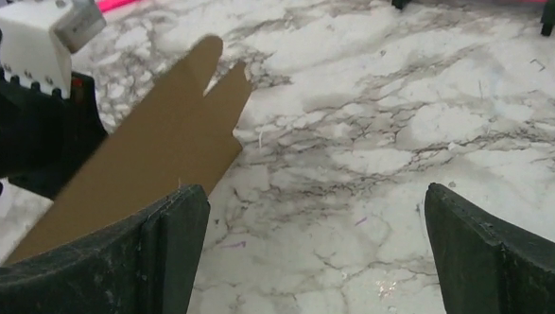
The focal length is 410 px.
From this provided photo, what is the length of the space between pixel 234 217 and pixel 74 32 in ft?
0.68

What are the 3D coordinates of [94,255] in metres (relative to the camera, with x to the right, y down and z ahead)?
(-0.037, 0.020, 0.088)

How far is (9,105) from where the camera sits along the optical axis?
11.05 inches

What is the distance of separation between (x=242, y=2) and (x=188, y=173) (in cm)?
30.0

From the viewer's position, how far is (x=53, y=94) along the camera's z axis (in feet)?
1.03

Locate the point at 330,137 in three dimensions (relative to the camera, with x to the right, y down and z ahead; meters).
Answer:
(0.053, -0.019, 0.404)

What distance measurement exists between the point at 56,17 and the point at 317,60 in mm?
255

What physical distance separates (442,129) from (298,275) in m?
0.18

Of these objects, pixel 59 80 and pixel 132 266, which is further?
pixel 59 80

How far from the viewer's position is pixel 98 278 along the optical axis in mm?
86

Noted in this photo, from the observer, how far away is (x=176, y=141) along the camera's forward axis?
32.1 cm

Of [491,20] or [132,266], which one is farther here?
[491,20]

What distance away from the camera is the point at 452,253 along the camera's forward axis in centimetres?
11.1

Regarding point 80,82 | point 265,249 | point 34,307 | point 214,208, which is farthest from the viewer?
point 214,208

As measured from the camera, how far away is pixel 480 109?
353 mm

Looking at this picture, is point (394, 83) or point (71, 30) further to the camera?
point (394, 83)

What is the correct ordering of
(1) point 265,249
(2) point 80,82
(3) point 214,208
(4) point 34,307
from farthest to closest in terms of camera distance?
(3) point 214,208, (1) point 265,249, (2) point 80,82, (4) point 34,307

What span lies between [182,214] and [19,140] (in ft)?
0.72

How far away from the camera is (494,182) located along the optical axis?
0.32m

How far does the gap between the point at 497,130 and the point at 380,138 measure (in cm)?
10.4

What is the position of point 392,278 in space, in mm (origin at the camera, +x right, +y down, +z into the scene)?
(92, 97, 322)

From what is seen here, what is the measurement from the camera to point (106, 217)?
286 millimetres

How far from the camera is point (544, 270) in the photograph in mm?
66
